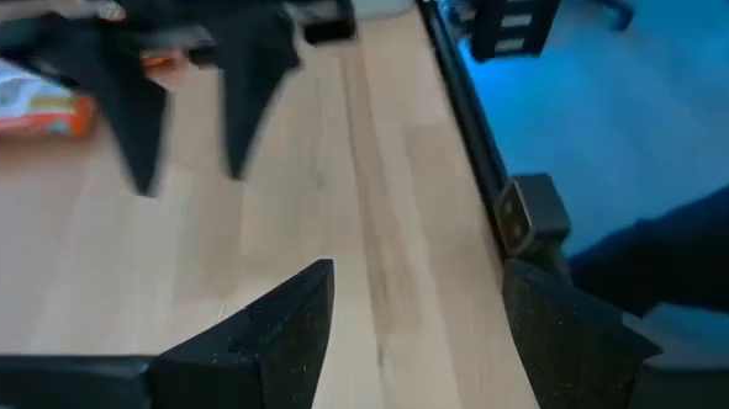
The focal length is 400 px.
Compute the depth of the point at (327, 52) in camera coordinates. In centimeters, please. Approximately 41.9 centimeters.
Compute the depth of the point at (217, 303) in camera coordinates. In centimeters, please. Approximately 29.2 centimeters.
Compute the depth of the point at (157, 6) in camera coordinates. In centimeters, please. Approximately 20.9 centimeters.
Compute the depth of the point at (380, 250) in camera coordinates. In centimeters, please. Approximately 30.0 centimeters.
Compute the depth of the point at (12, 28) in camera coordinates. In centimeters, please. Approximately 21.5 centimeters.
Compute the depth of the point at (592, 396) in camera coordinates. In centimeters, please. Approximately 6.6 centimeters.
